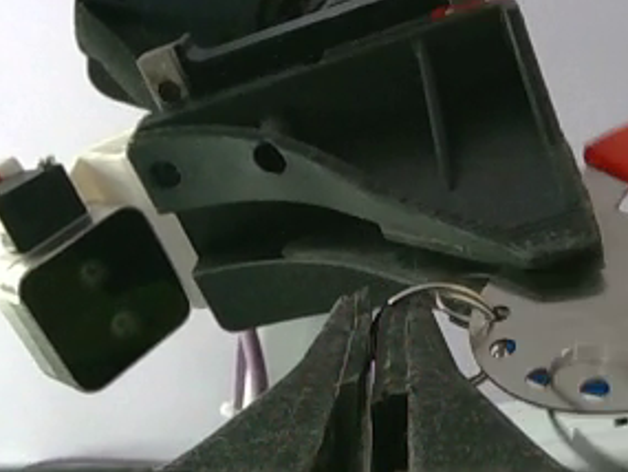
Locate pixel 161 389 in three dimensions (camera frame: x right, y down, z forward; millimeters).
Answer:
(-157, 160, 943)

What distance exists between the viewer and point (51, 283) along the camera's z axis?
0.241 m

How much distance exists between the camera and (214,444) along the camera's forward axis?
0.087 meters

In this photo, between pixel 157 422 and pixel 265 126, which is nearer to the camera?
pixel 265 126

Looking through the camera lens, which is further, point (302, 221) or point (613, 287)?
point (302, 221)

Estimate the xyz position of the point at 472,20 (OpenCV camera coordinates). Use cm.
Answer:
(3.6, -4.9, 19.3)

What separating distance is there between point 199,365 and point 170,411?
0.074 meters

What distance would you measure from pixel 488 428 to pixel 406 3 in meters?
0.150

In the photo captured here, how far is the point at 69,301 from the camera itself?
0.245m

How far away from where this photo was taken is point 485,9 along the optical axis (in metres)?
0.193

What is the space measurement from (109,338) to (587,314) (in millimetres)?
149

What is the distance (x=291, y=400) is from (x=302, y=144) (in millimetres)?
103

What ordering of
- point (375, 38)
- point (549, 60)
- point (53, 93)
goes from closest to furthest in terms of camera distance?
point (375, 38) → point (549, 60) → point (53, 93)

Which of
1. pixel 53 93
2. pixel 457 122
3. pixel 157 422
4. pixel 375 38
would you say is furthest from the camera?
pixel 157 422

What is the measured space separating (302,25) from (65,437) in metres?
0.884

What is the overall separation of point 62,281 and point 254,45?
82mm

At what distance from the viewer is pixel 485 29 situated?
192mm

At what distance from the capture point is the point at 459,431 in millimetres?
86

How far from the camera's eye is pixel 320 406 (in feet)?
0.311

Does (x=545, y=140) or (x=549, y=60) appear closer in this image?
(x=545, y=140)

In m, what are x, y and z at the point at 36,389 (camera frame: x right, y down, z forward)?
(-0.300, 0.166, 0.996)

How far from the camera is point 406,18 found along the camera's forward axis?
8.47 inches

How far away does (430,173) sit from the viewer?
173mm
